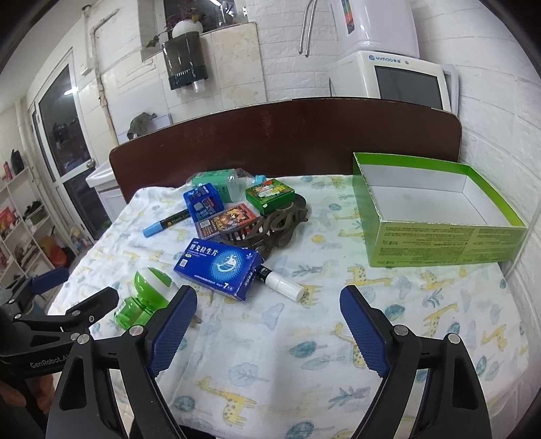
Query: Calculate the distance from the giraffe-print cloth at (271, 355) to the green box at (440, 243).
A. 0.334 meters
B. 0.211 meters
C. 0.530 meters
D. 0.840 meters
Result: B
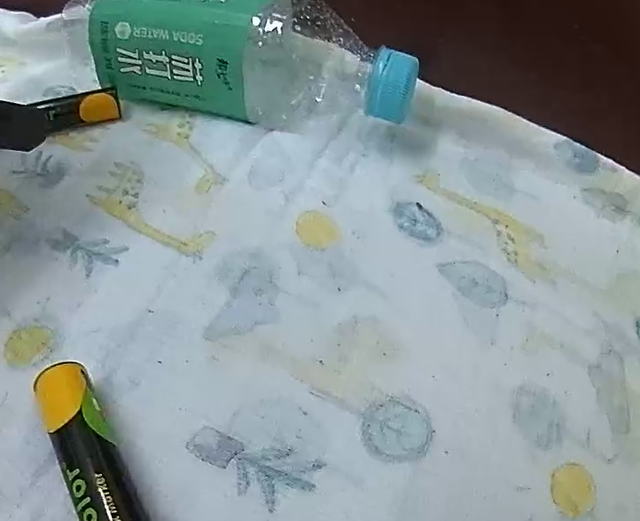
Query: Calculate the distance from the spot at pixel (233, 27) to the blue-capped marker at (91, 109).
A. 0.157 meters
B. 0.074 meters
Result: B
